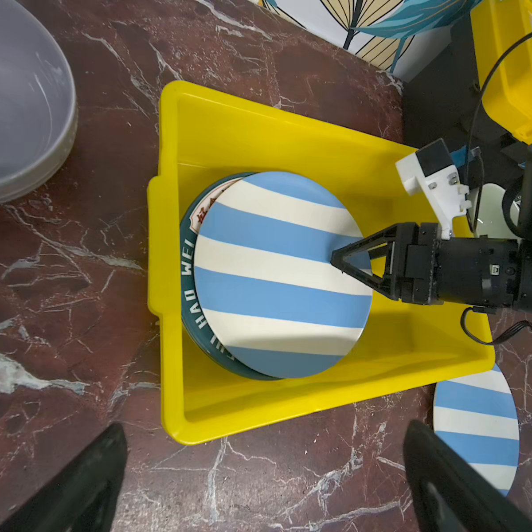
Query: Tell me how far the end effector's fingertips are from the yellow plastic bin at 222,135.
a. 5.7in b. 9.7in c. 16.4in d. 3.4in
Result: b.
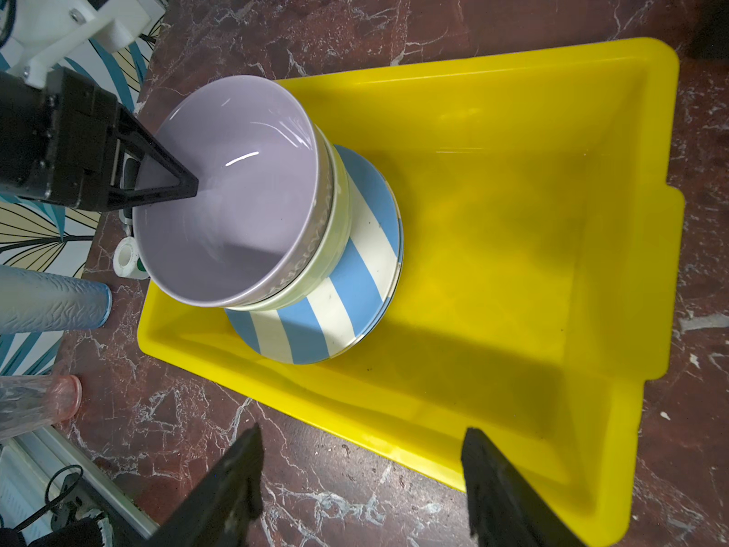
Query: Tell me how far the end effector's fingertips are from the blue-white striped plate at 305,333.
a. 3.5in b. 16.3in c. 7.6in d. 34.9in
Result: c.
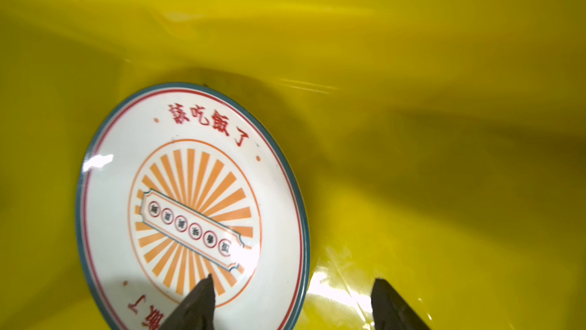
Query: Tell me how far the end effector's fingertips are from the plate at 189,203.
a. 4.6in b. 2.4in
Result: a.
